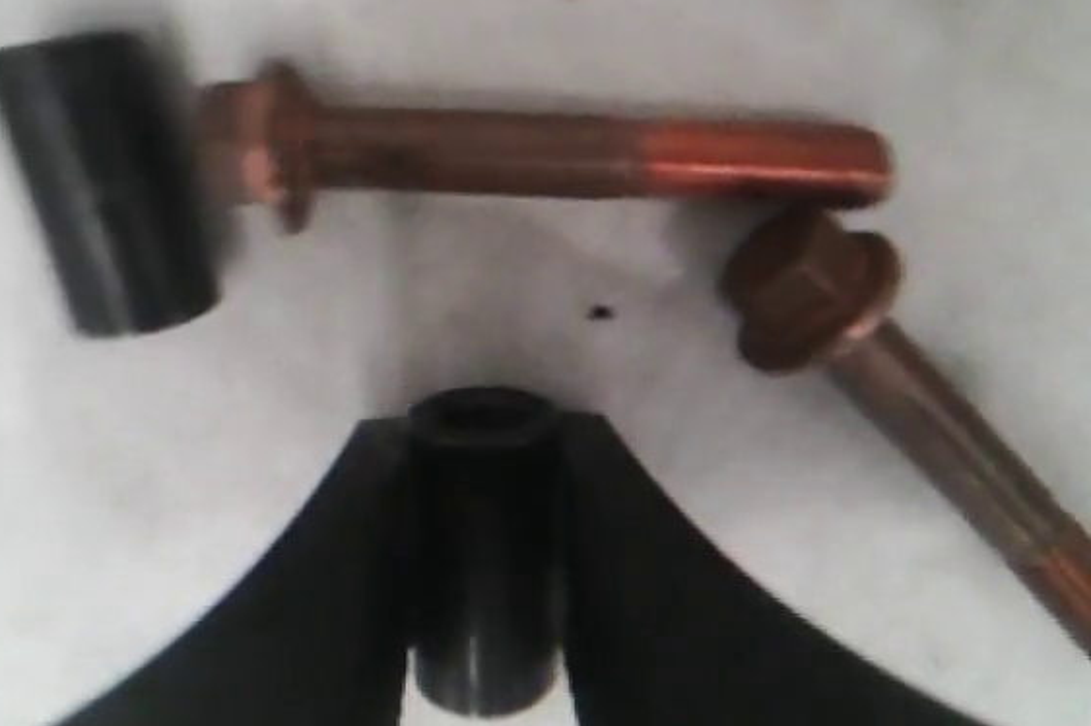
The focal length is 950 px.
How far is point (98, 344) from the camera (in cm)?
12.3
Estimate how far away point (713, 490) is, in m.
0.123
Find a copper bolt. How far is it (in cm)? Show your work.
Location: (278, 146)
Endpoints: (202, 139), (851, 206)
Apparent span = √((851 - 202)² + (206 - 139)²) = 652 px
True span ≈ 7.3 cm
Distance = focal length · true span / apparent span = 950 · 7.3 / 652 = 10.6 cm
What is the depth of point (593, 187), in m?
0.106
